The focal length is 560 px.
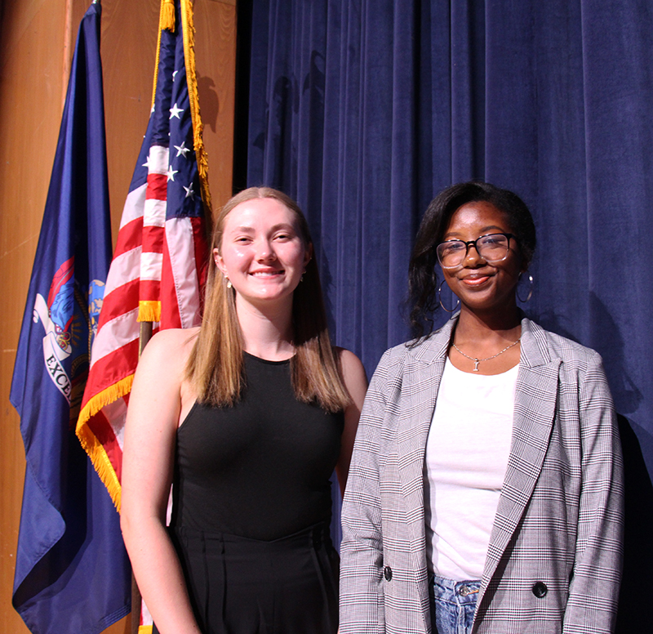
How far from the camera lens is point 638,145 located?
1222 mm

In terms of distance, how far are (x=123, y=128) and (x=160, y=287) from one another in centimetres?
95

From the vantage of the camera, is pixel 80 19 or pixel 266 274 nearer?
pixel 266 274

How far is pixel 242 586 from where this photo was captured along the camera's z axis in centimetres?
120

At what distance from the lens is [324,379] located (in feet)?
4.49

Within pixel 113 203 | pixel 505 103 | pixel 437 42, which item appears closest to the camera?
pixel 505 103

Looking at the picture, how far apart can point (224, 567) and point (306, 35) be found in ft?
7.46

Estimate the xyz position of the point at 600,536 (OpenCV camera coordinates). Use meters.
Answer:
(0.47, 0.37, 0.95)

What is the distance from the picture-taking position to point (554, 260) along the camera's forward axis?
143 centimetres

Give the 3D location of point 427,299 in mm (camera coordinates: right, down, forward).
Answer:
(252, -44, 1398)

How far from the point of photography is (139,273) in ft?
6.66

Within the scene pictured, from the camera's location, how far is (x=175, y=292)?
6.38 feet

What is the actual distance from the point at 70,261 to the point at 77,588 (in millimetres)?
1175

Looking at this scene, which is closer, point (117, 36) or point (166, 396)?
point (166, 396)

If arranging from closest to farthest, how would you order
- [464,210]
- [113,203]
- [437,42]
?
[464,210]
[437,42]
[113,203]

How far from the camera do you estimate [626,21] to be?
126cm

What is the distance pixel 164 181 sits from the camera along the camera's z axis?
2.09 meters

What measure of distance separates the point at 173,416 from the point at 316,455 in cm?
34

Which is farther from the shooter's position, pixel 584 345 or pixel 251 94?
pixel 251 94

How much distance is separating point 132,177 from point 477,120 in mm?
1374

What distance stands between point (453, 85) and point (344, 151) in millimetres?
604

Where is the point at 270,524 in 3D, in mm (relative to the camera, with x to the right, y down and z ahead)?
(-124, 459, 1238)

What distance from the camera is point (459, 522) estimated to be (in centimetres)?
105
